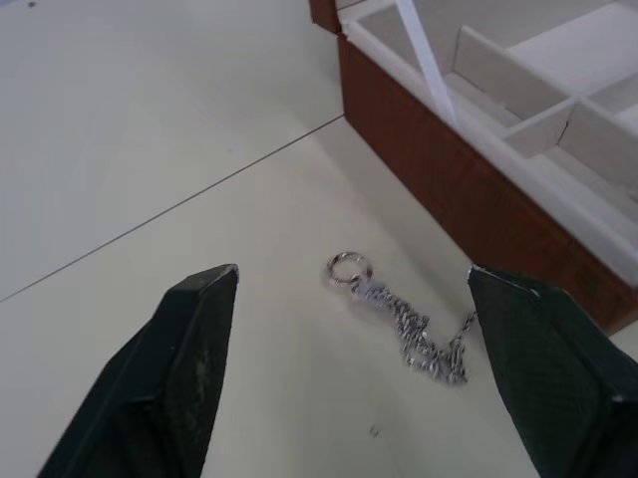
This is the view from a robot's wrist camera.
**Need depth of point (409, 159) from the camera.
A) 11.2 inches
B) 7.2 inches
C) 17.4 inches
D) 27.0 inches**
B

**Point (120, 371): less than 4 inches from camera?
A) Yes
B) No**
A

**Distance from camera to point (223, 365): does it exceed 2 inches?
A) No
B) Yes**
B

